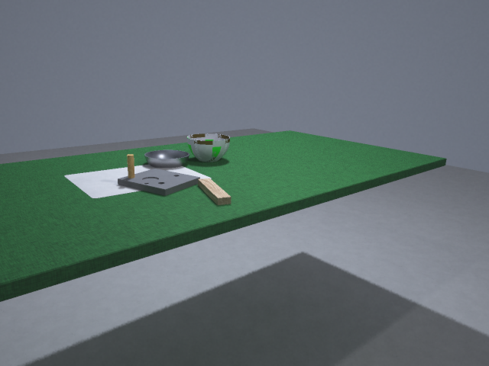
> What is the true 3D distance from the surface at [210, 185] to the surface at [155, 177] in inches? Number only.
6.8
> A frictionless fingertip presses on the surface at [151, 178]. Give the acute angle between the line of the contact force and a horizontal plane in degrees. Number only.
89
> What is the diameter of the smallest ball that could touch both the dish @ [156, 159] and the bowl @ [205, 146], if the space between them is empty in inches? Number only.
0.6
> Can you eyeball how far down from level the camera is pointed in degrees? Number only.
16
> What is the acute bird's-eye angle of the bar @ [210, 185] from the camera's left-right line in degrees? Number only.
68
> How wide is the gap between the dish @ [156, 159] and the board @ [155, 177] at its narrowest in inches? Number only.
2.3
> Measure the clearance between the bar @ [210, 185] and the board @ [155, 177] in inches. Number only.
0.3
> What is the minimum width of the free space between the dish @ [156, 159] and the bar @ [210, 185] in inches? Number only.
7.9
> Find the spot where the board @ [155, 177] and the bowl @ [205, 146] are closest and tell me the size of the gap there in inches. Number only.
7.3
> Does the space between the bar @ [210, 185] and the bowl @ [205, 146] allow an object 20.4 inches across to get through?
no
